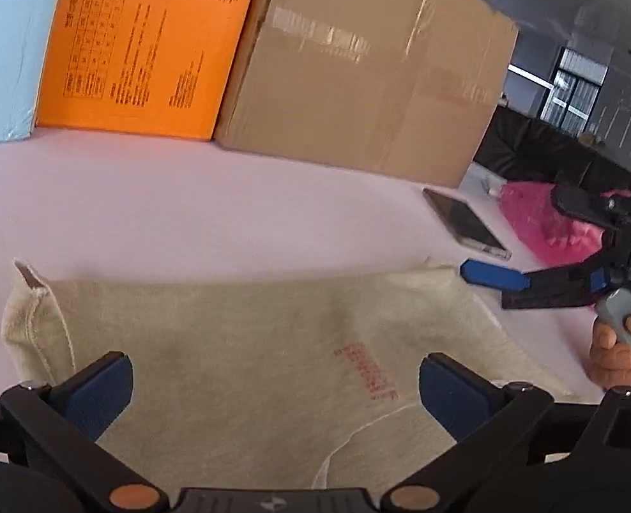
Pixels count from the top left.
Does the photo show a pink plastic bag?
yep
The point at <610, 46> is how far from the camera in centimetres?
490.8 centimetres
Is there a cardboard box in this image?
yep
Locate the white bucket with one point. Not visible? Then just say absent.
absent
